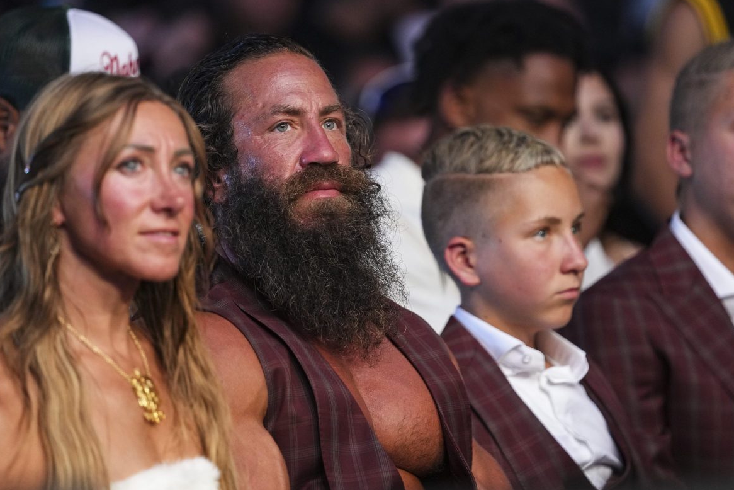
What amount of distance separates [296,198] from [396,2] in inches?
257

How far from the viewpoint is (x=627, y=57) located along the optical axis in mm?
11435

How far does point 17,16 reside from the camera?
6.32 metres

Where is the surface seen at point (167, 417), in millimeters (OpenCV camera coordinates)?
(-332, 288, 4283)

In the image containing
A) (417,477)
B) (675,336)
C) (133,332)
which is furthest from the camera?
(675,336)

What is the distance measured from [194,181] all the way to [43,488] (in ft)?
2.64

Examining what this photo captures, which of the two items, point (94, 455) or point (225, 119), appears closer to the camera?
point (94, 455)

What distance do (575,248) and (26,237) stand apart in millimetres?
2224

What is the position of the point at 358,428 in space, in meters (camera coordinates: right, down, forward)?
(-0.02, 0.35, 4.92)

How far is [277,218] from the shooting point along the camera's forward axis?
525cm

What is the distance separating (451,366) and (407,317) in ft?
0.75

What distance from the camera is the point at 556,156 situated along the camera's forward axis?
6.33 metres

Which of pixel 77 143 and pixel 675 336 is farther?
pixel 675 336

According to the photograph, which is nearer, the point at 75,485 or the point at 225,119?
the point at 75,485

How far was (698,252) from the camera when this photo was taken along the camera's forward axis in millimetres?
6945

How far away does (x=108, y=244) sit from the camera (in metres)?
4.07

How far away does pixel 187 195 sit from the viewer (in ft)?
13.8

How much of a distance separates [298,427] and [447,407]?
0.61 meters

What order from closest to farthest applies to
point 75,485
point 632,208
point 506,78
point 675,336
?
point 75,485
point 675,336
point 506,78
point 632,208

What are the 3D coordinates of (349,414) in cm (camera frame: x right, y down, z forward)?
(-3, 32, 492)

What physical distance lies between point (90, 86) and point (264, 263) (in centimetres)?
107

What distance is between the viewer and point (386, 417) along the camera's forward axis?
5.19 m

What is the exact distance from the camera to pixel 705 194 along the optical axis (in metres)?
7.00
